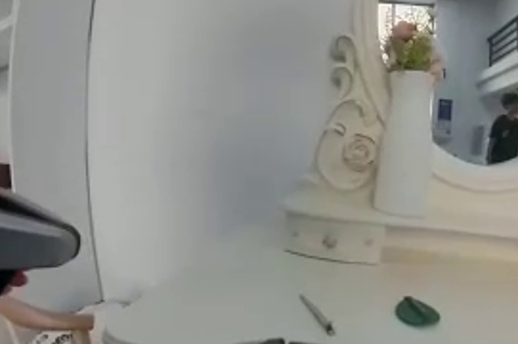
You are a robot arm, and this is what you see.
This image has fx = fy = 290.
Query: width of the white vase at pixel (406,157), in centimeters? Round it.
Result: I'd estimate 8 cm.
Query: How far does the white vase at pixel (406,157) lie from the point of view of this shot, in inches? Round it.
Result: The depth is 18 in.
